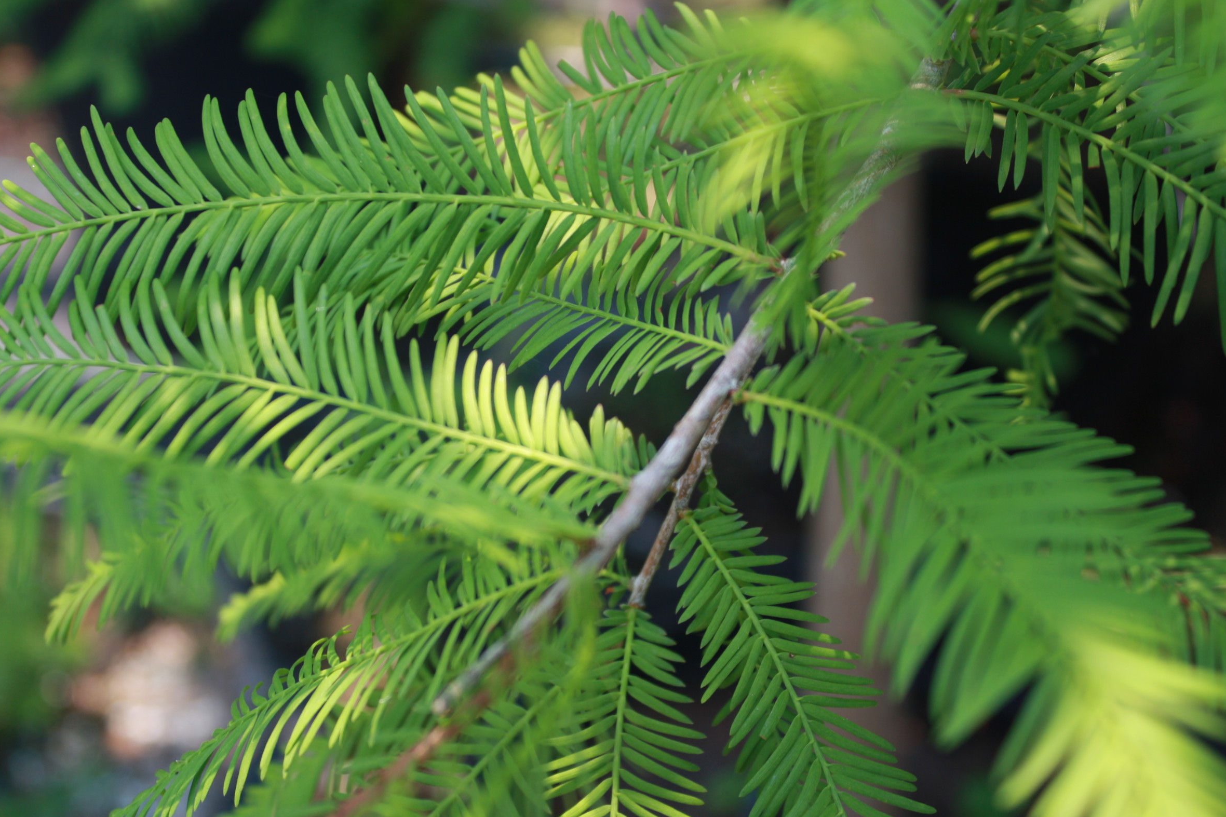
Looking through the camera, the green leaflet at pixel (x=1051, y=288) is about 0.20 m away.
At its longest, the brown branch at pixel (x=678, y=505) measures roughly 0.03 m.
Edge to edge, the green leaflet at pixel (x=1051, y=288) spans 0.03 m.
The brown branch at pixel (x=678, y=505) has a depth from the camera of 0.14 m.
Measured point to point, the brown branch at pixel (x=678, y=505) and the green leaflet at pixel (x=1051, y=288) are 0.11 m apart.
